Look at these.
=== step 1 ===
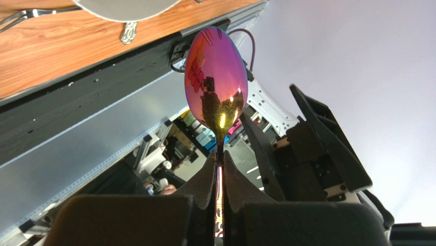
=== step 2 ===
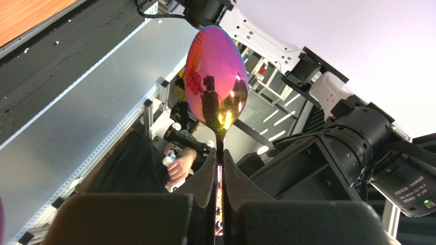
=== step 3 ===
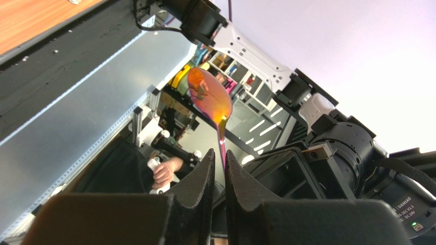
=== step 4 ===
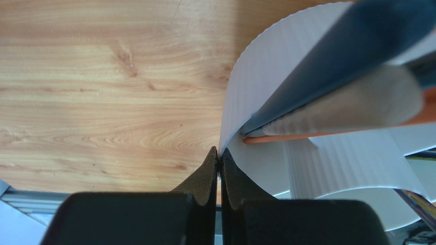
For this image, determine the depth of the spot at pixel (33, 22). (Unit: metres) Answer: about 0.180 metres
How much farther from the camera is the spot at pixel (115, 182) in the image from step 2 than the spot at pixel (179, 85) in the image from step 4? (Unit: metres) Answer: 0.726 metres
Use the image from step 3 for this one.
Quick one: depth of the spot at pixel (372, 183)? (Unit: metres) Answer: about 0.221 metres
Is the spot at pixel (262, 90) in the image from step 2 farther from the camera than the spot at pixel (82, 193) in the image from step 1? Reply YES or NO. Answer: YES
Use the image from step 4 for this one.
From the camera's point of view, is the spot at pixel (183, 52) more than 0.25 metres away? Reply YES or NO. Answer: NO
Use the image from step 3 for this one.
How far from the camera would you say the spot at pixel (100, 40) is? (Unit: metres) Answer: about 0.403 metres
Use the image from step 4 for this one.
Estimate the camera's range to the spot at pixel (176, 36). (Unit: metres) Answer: about 0.178 metres
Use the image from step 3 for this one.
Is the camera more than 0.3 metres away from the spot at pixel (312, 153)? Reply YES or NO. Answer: NO
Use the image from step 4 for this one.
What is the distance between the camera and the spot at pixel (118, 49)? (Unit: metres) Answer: about 0.191 metres
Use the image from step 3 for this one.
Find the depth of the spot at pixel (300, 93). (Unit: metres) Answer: about 0.507 metres
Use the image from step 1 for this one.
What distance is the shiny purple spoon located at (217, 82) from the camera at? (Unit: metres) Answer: about 0.116 metres
